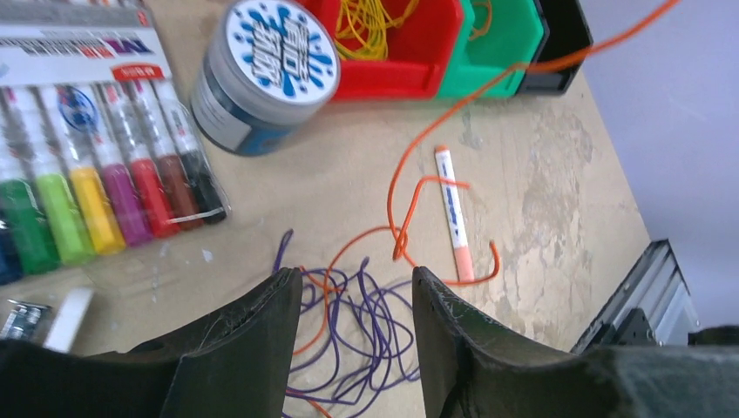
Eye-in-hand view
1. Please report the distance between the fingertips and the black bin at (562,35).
439 millimeters
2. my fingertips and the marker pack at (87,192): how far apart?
133 millimeters
